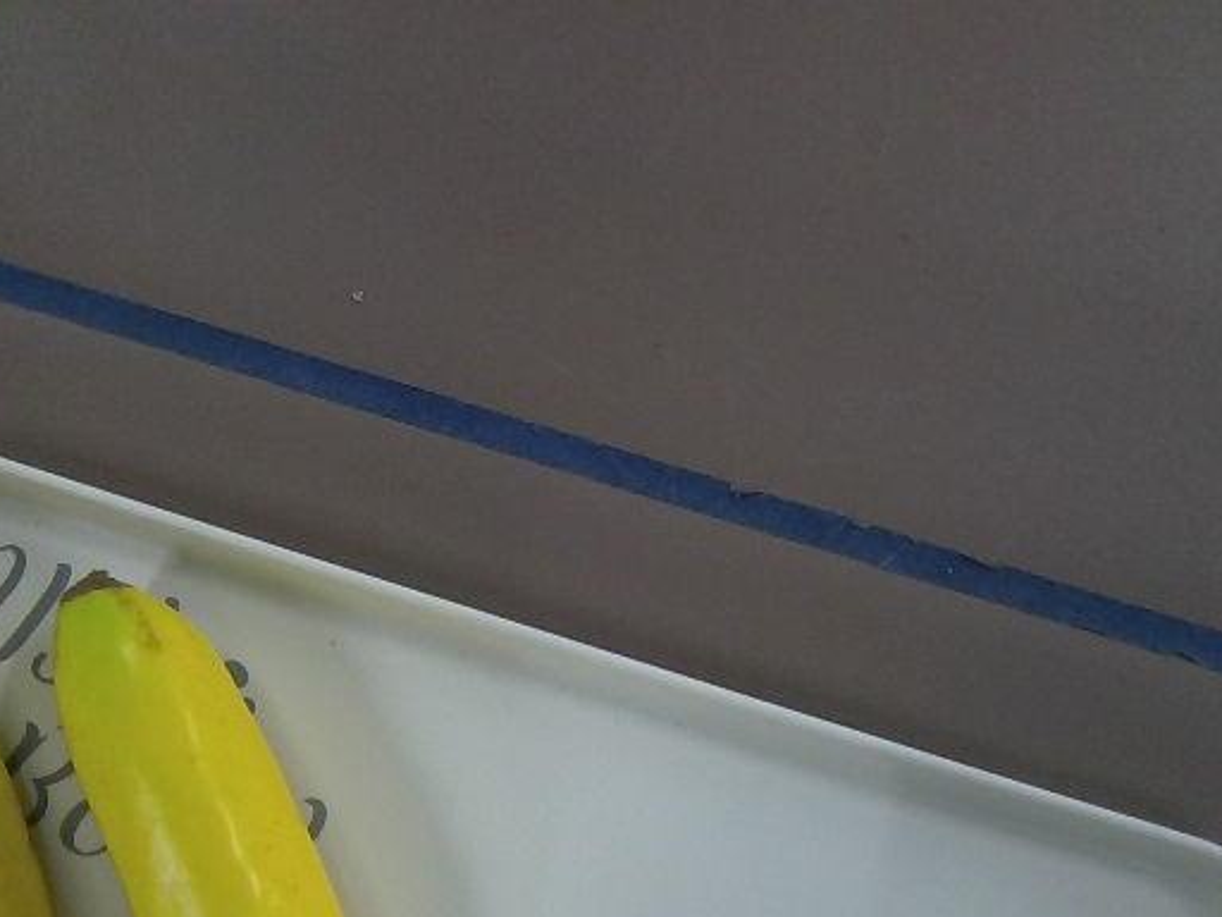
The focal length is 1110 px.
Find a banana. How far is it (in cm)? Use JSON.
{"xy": [230, 896], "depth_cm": 23.5}
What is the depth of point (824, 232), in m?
0.293
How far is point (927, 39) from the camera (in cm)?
30.0
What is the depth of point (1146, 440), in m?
0.286
